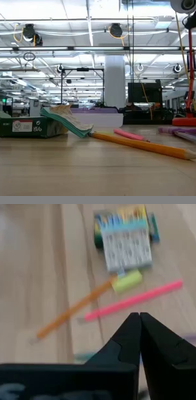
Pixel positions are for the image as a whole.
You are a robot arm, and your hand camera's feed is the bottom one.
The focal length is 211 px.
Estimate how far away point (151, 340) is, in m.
0.08
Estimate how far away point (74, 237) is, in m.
0.41
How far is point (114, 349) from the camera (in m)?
0.07
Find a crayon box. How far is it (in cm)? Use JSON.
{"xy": [123, 234], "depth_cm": 34.5}
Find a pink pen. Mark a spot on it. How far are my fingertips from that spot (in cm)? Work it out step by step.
Where the fingertips would meet: pixel (138, 320), depth: about 10.9 cm
Pink pen: pixel (133, 302), depth: about 32.2 cm
Ahead = object depth - fingertip depth = 32.2 - 10.9 = 21.3 cm
Right of the fingertips: about 1.3 cm
Down from the fingertips: about 0.9 cm
Distance = sqrt(ahead^2 + right^2 + down^2) = sqrt(21.3^2 + 1.3^2 + 0.9^2) = 21.4 cm
